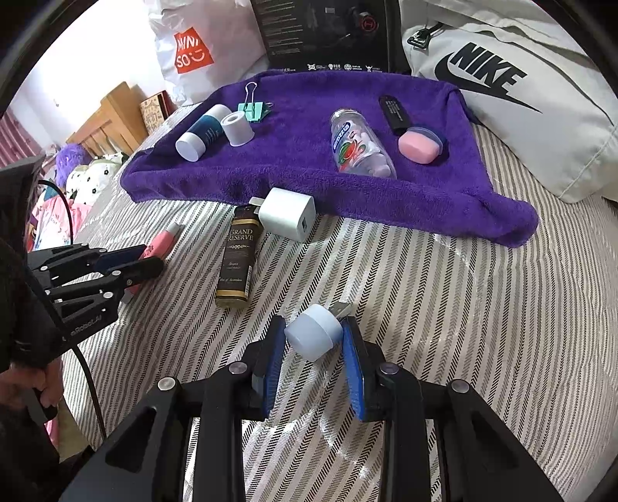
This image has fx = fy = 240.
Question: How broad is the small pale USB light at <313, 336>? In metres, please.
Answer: 0.022 m.

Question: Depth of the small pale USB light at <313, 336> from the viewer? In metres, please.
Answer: 0.106 m.

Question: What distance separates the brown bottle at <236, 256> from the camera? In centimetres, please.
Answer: 15.4 cm.

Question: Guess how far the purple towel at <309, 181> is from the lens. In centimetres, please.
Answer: 13.9 cm.

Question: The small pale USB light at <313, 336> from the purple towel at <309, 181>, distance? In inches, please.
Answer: 3.5 in.

